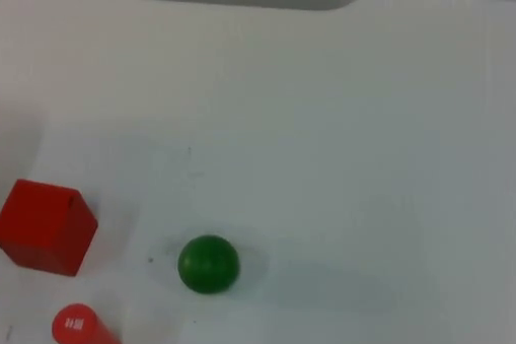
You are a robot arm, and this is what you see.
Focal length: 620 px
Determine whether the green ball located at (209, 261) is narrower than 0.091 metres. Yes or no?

yes

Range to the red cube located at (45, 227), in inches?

Roughly 17.2 inches.

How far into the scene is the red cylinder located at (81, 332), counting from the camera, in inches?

About 15.3 inches.

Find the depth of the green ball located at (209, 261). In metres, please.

Its depth is about 0.435 metres.

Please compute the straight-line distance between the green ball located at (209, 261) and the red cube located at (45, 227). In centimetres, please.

My estimate is 11.8 centimetres.

